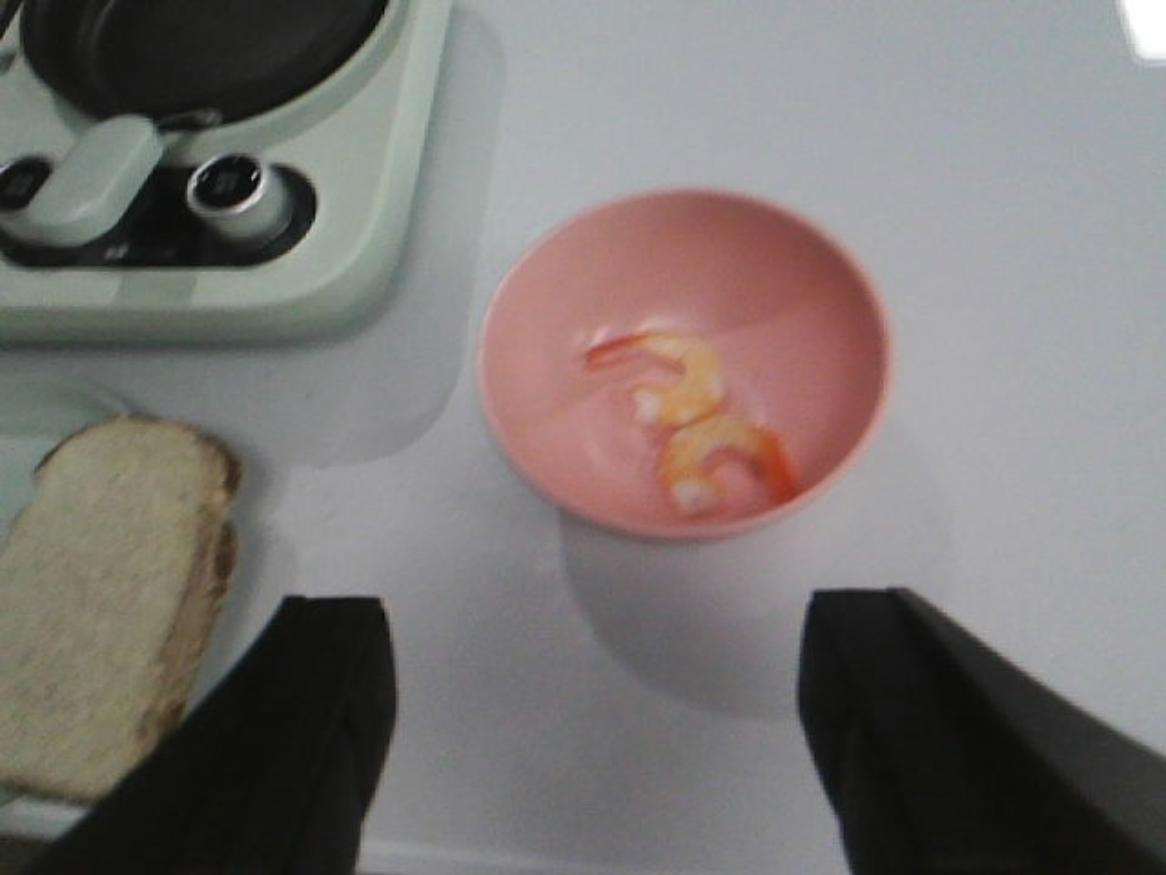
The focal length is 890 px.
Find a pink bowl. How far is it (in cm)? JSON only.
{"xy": [726, 268], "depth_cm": 33.2}
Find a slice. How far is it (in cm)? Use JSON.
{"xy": [119, 555], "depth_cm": 32.7}
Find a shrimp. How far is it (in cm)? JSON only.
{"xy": [675, 405], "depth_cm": 33.3}
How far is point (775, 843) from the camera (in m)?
0.28
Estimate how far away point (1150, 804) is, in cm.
6.9
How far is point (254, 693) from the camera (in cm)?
10.1
